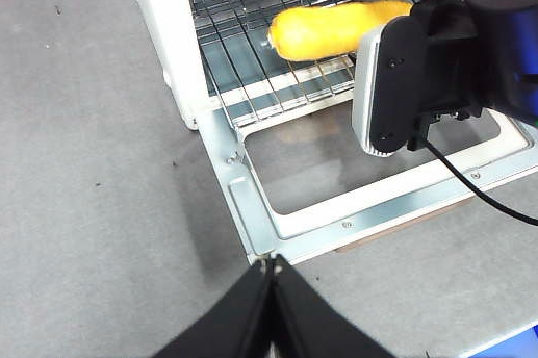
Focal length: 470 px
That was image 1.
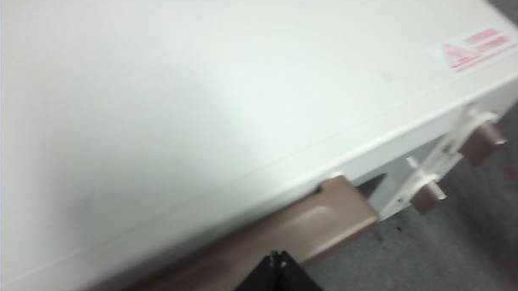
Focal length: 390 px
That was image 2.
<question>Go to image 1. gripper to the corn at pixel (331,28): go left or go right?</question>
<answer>Right.</answer>
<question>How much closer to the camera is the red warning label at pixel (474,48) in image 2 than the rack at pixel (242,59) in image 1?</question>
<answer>0.243 meters.</answer>
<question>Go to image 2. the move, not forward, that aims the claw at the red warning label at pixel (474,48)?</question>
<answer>0.103 meters right, 0.067 meters up.</answer>
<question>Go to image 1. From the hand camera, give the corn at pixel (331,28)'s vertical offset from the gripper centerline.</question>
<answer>0.047 meters up.</answer>
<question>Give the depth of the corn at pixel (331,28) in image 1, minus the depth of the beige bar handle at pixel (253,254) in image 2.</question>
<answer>0.235 meters.</answer>
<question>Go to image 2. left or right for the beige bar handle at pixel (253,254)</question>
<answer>Left.</answer>
